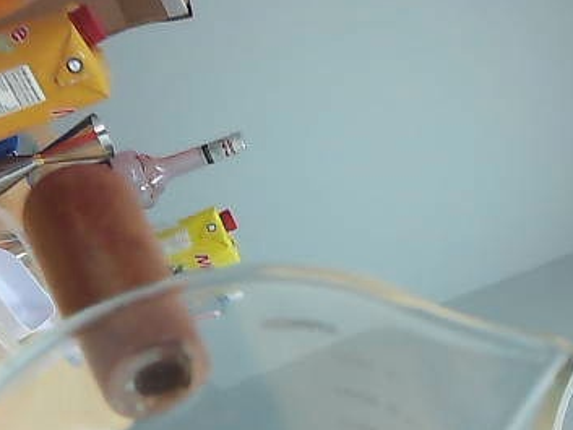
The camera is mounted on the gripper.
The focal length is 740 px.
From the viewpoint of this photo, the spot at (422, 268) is 231 cm away.
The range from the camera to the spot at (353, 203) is 214 cm.
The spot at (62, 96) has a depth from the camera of 61 cm.
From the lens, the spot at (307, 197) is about 210 cm away.
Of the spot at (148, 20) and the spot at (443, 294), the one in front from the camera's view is the spot at (148, 20).
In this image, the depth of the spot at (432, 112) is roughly 204 cm.
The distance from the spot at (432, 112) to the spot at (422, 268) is 53 cm.
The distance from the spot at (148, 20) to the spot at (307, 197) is 118 cm.
